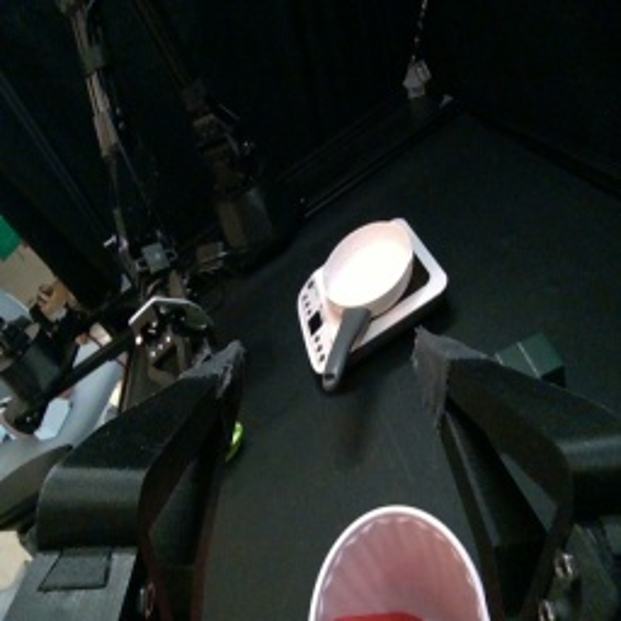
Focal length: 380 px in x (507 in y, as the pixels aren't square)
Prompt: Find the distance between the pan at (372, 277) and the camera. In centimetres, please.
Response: 47.6

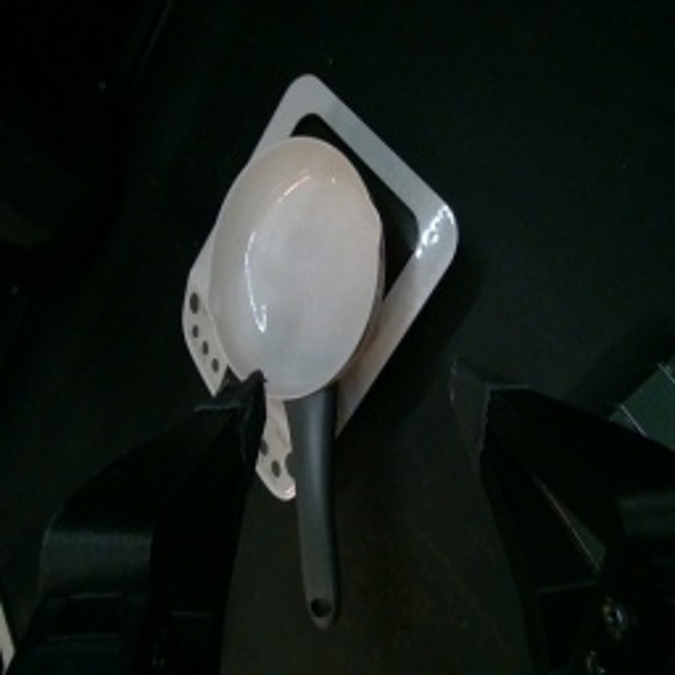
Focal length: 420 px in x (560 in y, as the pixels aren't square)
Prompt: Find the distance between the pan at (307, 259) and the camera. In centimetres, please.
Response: 25.3

